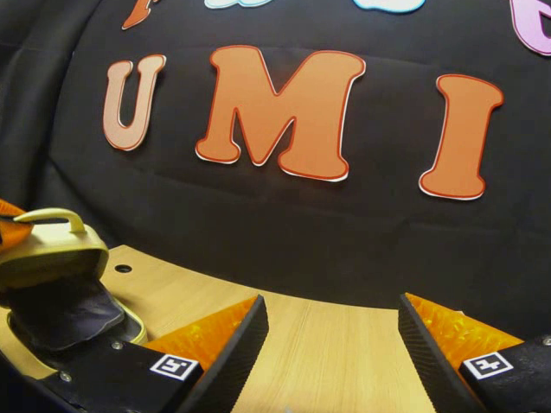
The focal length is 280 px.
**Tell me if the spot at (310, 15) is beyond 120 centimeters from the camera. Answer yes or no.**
No

